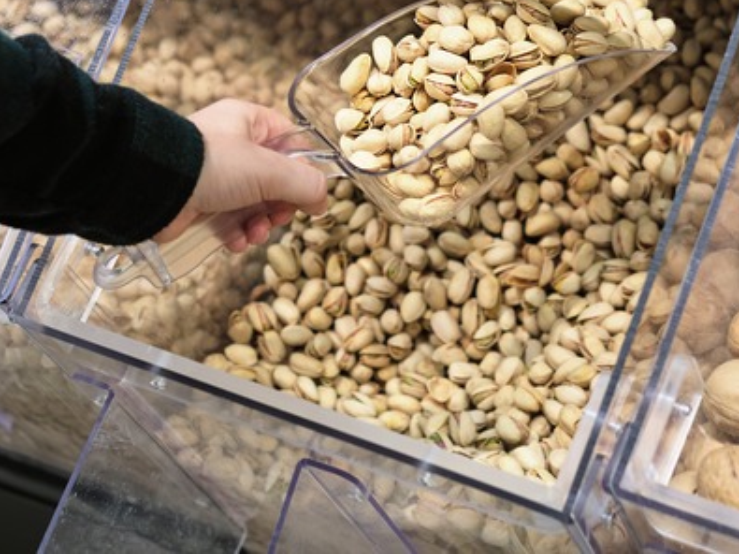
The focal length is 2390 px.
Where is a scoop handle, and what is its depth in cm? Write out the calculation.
Pixel: (197, 233)
Endpoints: (105, 289), (332, 150)
Size in the image = sqrt((332 - 105)^2 + (289 - 150)^2) = 266 px
Real size ≈ 11.9 cm
Depth = focal length * real size / size in the image = 2390 * 11.9 / 266 = 106.9 cm
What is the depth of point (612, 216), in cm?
120.4
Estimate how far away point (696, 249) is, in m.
1.001
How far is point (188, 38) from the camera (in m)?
1.168
